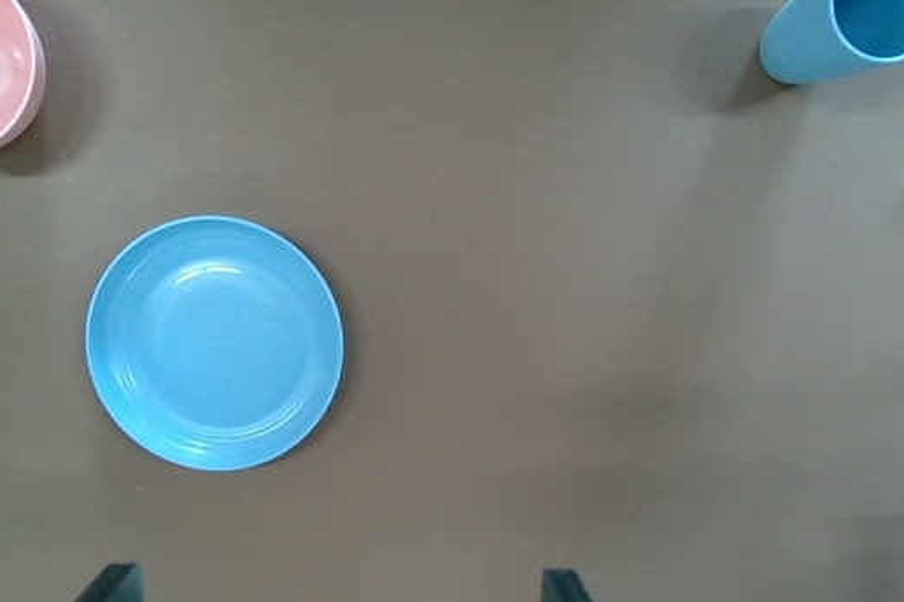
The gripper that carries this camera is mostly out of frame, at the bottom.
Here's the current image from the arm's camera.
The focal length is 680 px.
* **fingertips to the blue plate at pixel <216, 326>:** 40.0 cm
